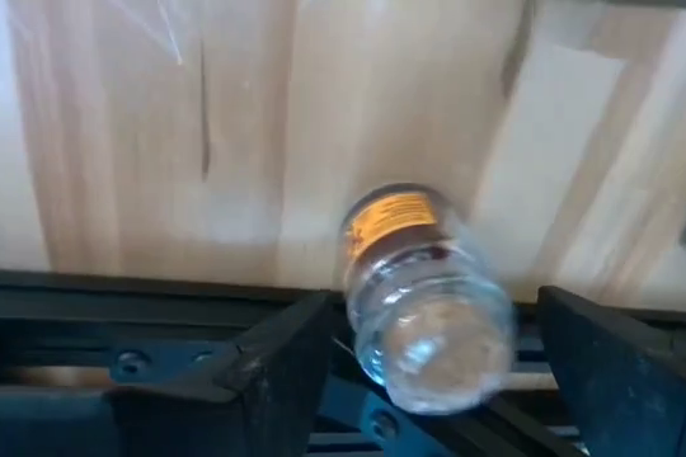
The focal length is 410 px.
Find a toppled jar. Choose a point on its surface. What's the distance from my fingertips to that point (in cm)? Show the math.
Where the fingertips would meet: at (432, 303), depth ~ 11.0 cm
Toppled jar: at (430, 305), depth ~ 10.0 cm
Forward = object depth - fingertip depth = 10.0 - 11.0 = -1.0 cm
Right of the fingertips ~ -0.1 cm
Down from the fingertips ~ -0.1 cm
Total distance = sqrt(forward**2 + right**2 + down**2) = sqrt((-1.0)**2 + (-0.1)**2 + (-0.1)**2) = 1.0 cm
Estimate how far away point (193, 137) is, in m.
0.12
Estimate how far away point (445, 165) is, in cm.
14.1
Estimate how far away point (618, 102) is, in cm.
13.9
